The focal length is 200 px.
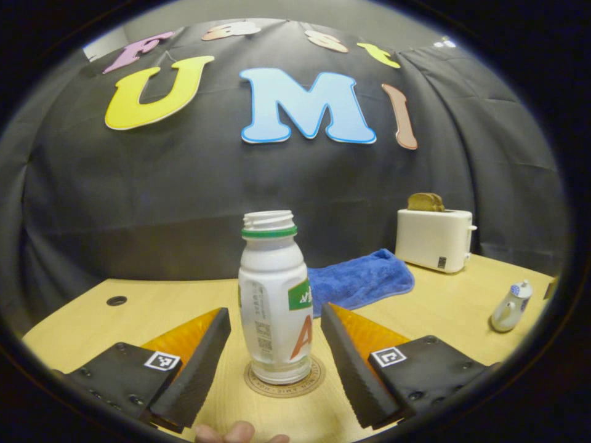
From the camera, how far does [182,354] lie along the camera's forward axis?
0.065m

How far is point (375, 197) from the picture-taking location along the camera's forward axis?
1.764 ft

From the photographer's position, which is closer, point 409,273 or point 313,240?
point 409,273

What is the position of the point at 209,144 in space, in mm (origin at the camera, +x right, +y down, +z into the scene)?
(-205, -216, 413)

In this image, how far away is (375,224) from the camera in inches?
21.63

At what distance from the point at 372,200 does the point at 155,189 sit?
58.5 cm

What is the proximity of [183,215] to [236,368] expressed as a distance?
39.4 cm

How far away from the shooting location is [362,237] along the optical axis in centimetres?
54.4

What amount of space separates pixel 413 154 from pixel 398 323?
60.8 centimetres

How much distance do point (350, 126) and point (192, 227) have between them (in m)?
0.530

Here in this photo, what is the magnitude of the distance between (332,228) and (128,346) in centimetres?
50.1

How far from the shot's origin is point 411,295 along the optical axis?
32.5 centimetres

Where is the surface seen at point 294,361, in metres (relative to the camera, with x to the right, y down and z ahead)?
(0.005, 0.131, 0.124)

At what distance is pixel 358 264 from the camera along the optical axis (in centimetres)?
43.4

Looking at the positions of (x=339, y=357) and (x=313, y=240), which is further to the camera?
(x=313, y=240)

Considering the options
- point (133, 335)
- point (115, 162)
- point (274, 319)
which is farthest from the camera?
point (115, 162)

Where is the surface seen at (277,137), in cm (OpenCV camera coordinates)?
(-3.8, -23.9, 45.0)

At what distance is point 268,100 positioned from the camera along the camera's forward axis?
43.0cm

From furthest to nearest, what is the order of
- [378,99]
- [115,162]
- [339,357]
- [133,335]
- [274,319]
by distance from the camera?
[378,99] > [115,162] > [133,335] > [274,319] > [339,357]

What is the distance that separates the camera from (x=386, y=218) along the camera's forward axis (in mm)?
558

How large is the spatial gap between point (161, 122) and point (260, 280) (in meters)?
0.538

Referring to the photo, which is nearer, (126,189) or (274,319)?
(274,319)

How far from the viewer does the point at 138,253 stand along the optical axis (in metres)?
0.399
